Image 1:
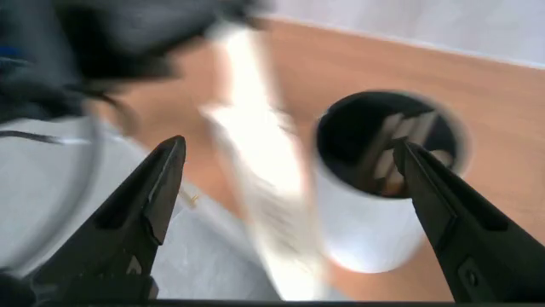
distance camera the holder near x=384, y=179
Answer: Depth: 10.2 inches.
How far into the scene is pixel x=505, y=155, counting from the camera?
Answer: About 18.5 inches.
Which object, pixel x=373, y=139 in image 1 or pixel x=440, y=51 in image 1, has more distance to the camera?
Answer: I'd go with pixel x=440, y=51 in image 1.
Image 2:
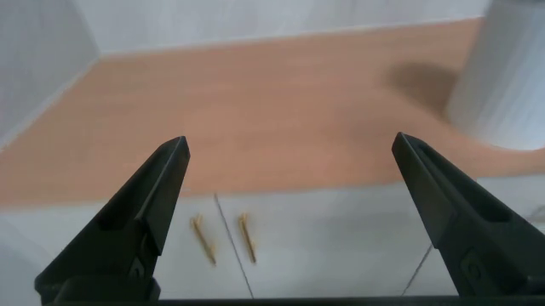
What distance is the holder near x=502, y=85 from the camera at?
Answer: 14.8 inches from the camera.
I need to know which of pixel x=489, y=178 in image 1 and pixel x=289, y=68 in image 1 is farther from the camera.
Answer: My answer is pixel x=289, y=68 in image 1.
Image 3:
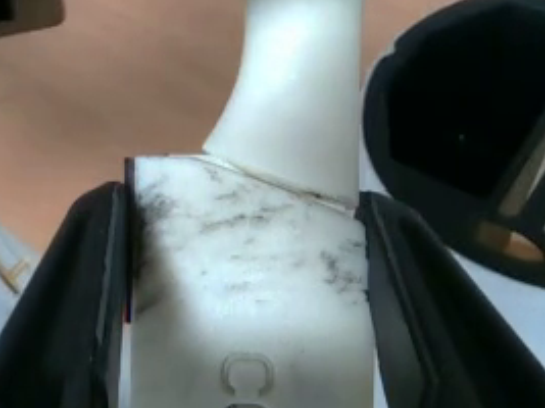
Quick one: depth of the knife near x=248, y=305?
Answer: The camera is 4.7 inches from the knife near x=248, y=305.
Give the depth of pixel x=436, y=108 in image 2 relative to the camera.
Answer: It's roughly 20.2 inches from the lens.
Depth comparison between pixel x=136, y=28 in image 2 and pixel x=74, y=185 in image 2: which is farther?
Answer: Pixel x=136, y=28 in image 2 is further.
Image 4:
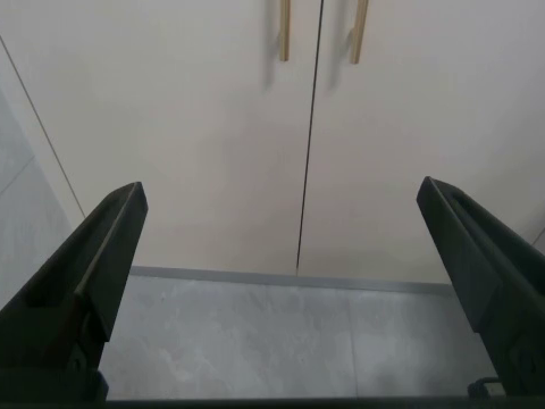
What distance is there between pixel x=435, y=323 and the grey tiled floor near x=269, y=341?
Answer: Approximately 14.9 inches.
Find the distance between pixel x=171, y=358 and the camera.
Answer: It's 30.5 inches away.
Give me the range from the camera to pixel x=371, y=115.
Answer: The depth is 20.4 inches.
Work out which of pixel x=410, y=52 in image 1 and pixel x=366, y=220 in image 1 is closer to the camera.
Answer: Pixel x=366, y=220 in image 1, I think.
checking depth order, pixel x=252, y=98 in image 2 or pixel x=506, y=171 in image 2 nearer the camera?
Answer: Pixel x=506, y=171 in image 2, by the look of it.
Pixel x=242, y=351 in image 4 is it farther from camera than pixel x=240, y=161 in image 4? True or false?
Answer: true
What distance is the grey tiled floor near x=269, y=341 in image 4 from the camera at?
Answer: 31.8 inches, roughly.
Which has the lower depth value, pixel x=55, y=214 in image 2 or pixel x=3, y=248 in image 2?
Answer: Pixel x=55, y=214 in image 2 is nearer the lens.
